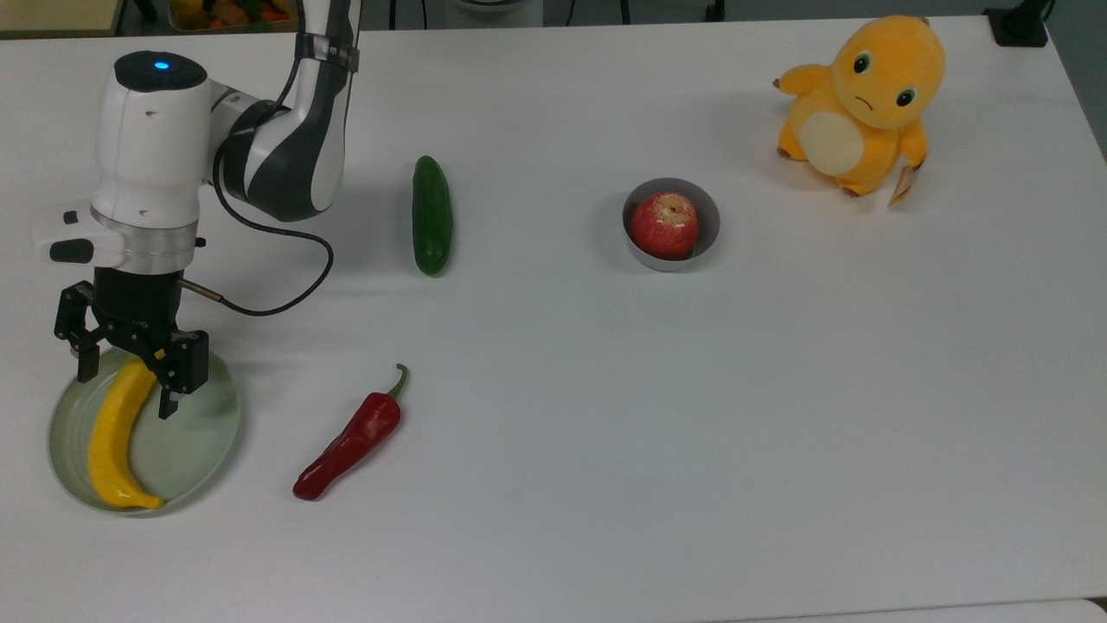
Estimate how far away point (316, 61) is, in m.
0.692
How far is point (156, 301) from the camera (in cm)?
70.8
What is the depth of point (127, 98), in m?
0.608
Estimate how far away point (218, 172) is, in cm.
71.1
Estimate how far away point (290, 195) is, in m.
0.707
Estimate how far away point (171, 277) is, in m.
0.724
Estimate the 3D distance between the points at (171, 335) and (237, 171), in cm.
17.2
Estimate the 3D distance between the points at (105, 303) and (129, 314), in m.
0.023
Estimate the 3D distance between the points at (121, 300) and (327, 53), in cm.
29.0
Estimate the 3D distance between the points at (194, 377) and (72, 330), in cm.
12.9
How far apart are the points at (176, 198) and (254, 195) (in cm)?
7.1
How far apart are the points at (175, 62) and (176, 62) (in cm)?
0.1
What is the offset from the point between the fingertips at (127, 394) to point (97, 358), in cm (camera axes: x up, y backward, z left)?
3.7, 0.1, 3.1
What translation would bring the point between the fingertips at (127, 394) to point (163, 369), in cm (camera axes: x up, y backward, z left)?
3.0, 4.1, -5.7
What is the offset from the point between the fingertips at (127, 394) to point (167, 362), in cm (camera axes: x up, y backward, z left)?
3.6, 3.4, -5.8
